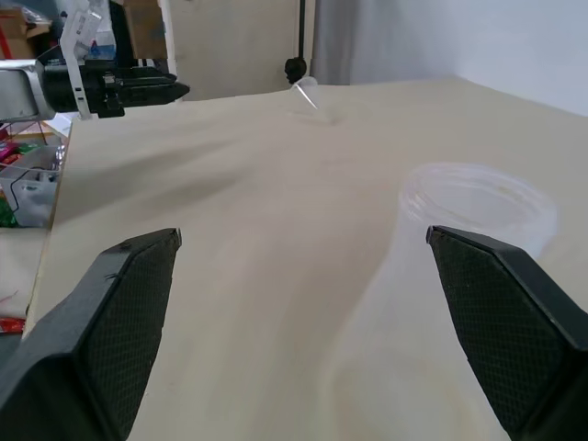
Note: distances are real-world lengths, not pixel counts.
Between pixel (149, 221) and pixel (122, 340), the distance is 26.7 cm.
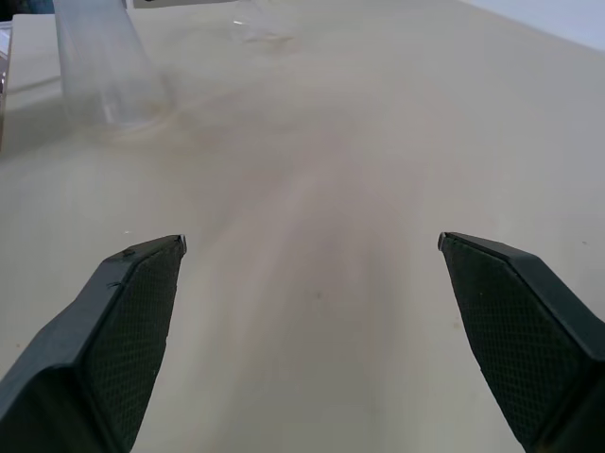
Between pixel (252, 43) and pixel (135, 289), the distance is 46.1 cm.
